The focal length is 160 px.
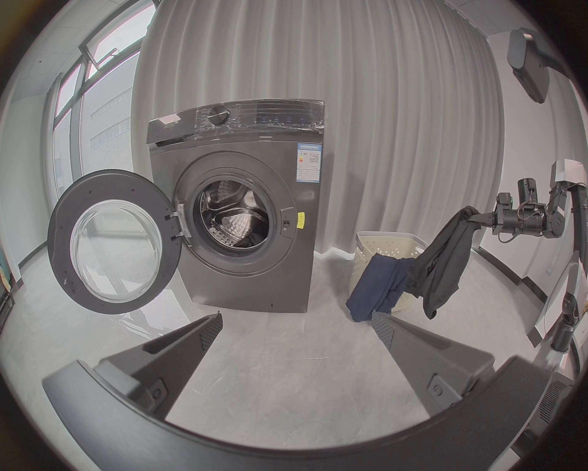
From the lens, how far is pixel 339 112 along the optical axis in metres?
0.759

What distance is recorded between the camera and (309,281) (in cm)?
61.8

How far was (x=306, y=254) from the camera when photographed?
0.562 m

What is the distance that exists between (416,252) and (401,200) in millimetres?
489

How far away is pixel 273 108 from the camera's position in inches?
14.07

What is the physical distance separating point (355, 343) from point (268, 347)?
36.9 cm

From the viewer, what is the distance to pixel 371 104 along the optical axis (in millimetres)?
736

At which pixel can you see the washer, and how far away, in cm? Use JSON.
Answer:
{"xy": [246, 289], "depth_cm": 64.0}

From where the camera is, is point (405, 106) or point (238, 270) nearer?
point (238, 270)

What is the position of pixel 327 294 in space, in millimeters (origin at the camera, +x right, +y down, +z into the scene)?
(185, 332, 843)

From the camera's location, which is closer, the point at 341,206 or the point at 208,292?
the point at 208,292

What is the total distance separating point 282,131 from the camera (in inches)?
15.12

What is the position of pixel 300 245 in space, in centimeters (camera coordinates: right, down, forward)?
(2.4, 3.5, 54.5)

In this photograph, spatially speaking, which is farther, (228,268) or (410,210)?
(410,210)

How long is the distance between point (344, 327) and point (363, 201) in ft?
2.573

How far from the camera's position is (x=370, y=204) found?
1063mm

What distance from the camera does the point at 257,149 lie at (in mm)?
408

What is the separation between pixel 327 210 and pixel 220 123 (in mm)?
820

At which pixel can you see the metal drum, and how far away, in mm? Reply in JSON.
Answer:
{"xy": [236, 214], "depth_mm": 792}
